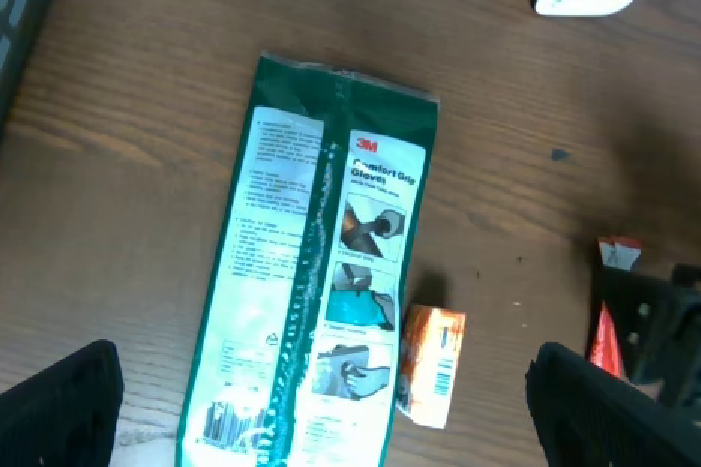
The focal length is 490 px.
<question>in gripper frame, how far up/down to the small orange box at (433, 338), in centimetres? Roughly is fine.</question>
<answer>down by 15 cm</answer>
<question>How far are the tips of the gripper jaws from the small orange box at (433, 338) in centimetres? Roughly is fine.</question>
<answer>24 cm</answer>
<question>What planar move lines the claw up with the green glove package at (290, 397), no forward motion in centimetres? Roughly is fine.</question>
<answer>left by 2 cm, down by 18 cm</answer>
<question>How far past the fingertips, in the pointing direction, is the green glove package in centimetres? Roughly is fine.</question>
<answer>15 cm</answer>
